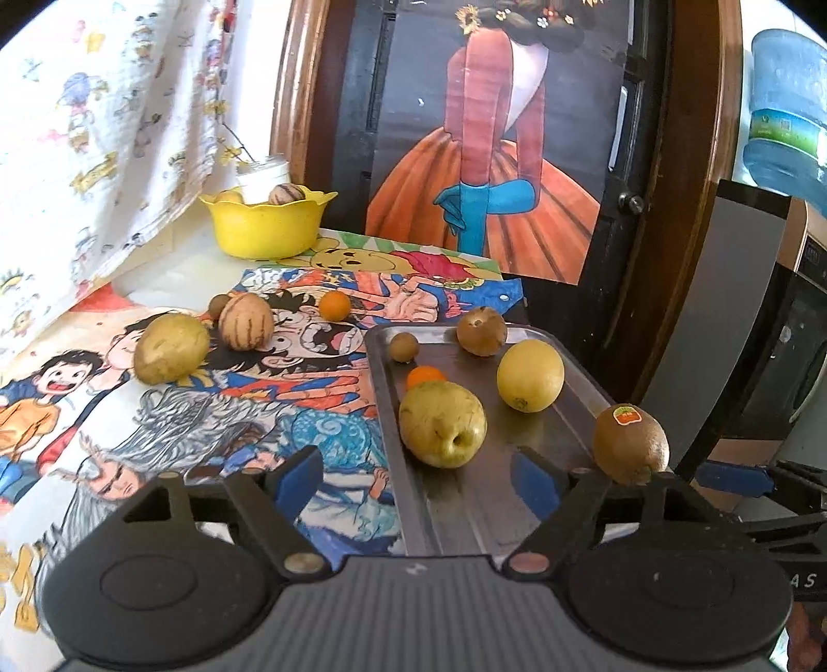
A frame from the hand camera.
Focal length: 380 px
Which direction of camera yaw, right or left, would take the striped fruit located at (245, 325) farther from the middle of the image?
right

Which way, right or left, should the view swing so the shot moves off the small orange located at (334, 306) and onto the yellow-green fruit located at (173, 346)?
left

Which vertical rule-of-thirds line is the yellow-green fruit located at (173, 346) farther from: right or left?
right

